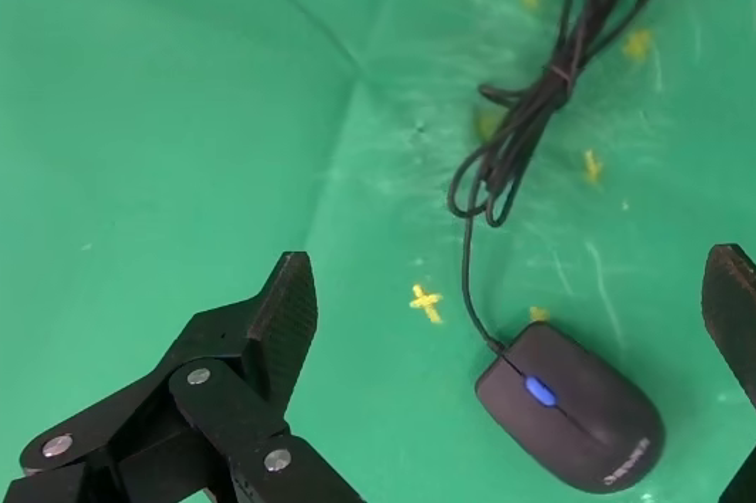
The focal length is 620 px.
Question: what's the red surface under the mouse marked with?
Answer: The surface is green, not red, and it has yellow marks on it, including a cross.

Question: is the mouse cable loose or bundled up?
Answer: Mostly bundled up

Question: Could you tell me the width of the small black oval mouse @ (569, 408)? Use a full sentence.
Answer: The small black oval mouse @ (569, 408) measures 60 millimeters across.

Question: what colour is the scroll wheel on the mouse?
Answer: The scroll wheel is blue.

